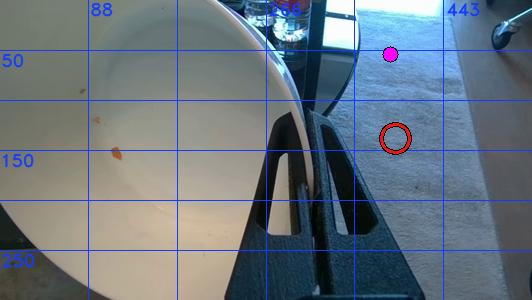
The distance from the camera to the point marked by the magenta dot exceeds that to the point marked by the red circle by 27.7 cm.
